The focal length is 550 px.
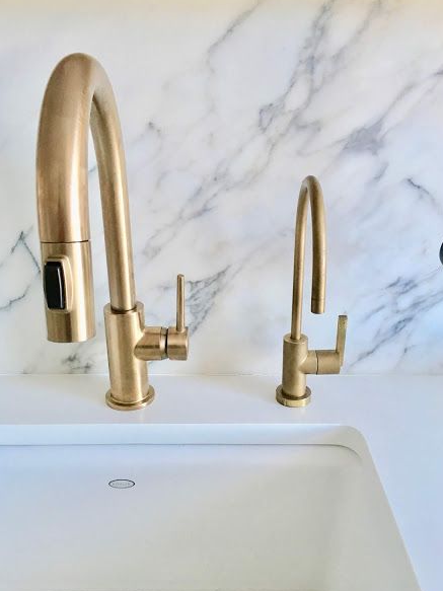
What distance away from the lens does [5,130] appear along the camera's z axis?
605mm

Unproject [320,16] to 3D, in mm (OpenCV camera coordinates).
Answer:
(102, -286, 567)

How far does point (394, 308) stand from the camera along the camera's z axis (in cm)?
67

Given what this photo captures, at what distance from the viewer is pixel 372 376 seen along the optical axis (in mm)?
704

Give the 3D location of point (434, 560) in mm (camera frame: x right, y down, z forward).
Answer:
(164, 204, 426)

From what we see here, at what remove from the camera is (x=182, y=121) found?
601 millimetres

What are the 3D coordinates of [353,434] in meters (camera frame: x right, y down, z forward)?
(0.14, 0.15, 0.60)

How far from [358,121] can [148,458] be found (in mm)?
435

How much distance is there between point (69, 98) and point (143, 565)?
0.51 metres

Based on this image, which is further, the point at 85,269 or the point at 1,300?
the point at 1,300

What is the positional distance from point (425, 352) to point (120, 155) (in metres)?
0.44

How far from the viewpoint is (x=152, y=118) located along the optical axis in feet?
1.97

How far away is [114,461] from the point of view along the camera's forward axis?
0.61 m

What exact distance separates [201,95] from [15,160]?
22cm

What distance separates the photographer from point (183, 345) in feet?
1.91

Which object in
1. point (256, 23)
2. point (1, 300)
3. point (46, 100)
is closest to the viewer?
point (46, 100)

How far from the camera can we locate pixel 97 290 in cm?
67

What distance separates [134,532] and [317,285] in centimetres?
35

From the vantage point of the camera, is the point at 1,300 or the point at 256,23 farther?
the point at 1,300

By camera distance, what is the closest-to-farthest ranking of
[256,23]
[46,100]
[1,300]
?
[46,100] < [256,23] < [1,300]

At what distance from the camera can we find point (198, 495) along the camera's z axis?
0.62 metres

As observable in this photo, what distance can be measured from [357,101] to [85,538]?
573 millimetres
